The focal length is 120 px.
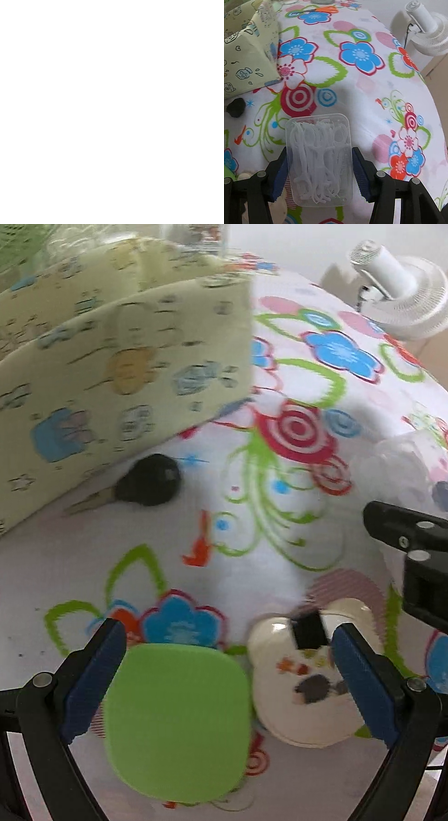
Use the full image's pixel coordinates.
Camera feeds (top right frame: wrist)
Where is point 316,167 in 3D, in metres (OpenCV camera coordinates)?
(-0.016, 0.048, 0.099)

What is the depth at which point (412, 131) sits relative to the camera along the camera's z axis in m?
0.157

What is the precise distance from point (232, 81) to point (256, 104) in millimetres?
49

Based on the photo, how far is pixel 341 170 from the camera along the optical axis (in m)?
0.105

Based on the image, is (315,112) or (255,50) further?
(315,112)

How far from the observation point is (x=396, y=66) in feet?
0.650

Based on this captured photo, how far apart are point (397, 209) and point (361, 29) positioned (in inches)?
13.29

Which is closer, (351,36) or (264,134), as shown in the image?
(264,134)

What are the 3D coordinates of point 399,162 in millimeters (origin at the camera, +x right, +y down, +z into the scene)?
(86, 65, 140)

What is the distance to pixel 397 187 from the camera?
6.6 cm

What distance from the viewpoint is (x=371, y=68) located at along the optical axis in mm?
188

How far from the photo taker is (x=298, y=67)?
17.6cm

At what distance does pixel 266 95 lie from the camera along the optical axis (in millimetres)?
155

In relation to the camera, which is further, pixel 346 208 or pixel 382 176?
pixel 346 208

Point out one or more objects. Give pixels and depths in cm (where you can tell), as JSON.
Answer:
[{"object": "storage box", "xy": [227, 65], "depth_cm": 9.0}, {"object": "white fan", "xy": [431, 34]}, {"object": "flowered tablecloth", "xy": [362, 85], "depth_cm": 17.4}]

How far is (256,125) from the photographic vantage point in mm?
139

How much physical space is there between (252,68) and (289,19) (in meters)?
0.217

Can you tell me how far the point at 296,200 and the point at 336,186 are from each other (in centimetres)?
4.2
